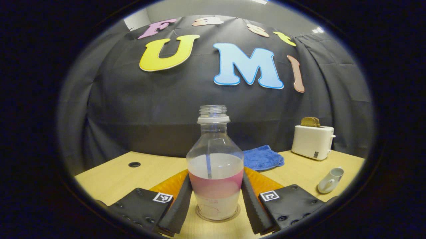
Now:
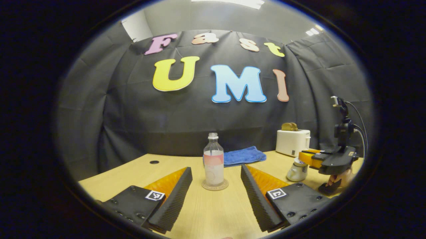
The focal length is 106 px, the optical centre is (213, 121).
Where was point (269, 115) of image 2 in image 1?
[285, 106]
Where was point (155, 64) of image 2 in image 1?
[147, 45]
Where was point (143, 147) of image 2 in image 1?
[126, 144]
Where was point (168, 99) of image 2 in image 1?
[156, 81]
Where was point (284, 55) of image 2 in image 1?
[295, 45]
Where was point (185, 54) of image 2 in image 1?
[183, 34]
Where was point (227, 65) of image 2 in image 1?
[234, 44]
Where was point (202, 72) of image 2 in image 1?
[202, 50]
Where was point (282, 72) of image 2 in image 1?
[296, 60]
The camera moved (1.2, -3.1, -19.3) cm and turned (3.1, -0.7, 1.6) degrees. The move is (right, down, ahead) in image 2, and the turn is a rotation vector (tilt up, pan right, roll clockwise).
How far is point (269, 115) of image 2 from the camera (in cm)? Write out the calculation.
In image 1: (285, 106)
Lens distortion: too large to triangulate
Depth by eye ≈ 69.5 cm
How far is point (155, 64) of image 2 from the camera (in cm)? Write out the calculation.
In image 1: (147, 45)
Lens distortion: too large to triangulate
Depth by eye ≈ 64.8 cm
